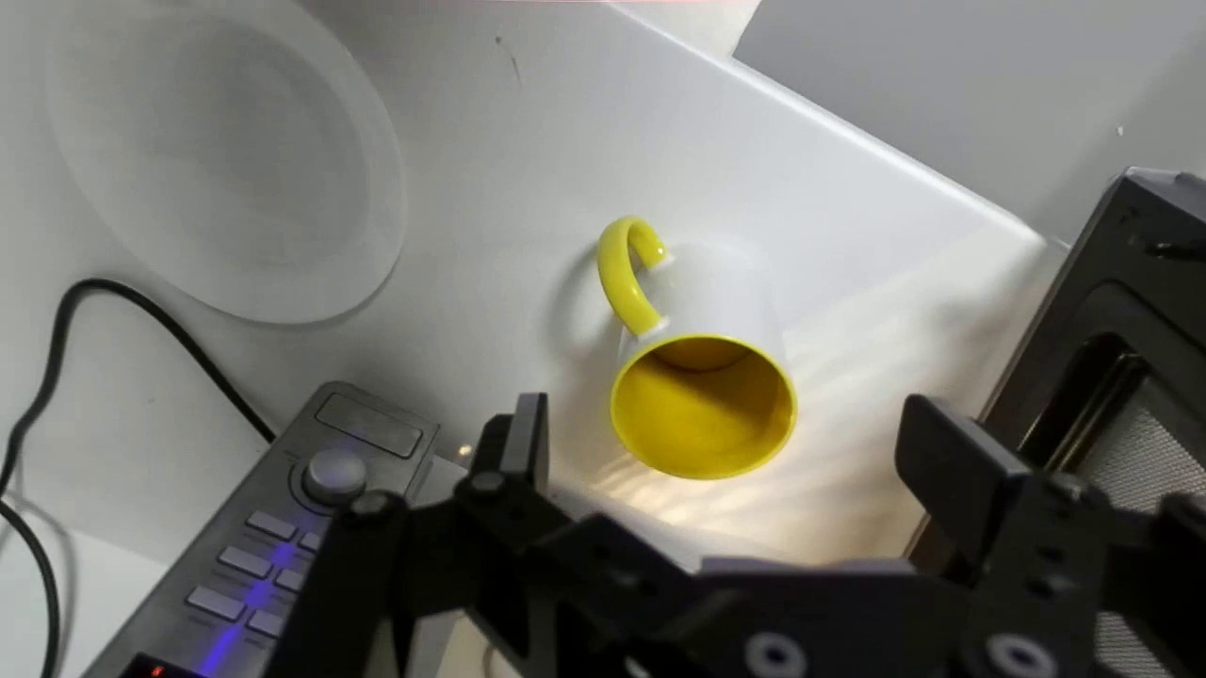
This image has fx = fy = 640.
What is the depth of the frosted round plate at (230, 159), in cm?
35.8
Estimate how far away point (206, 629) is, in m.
0.27
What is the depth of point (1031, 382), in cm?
32.5
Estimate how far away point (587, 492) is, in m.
0.45
